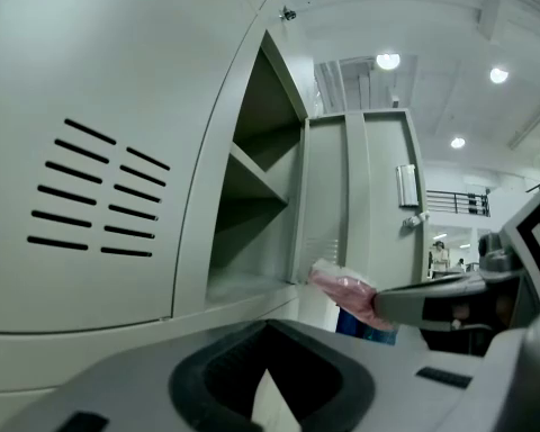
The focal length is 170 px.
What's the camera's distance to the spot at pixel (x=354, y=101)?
3444 mm

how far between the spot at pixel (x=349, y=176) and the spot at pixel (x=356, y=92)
4244 mm

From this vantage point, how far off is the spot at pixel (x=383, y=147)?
334 mm

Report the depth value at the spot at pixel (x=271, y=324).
92 mm

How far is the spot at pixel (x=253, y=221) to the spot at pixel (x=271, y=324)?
388 mm

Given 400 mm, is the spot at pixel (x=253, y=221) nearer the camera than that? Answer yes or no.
No

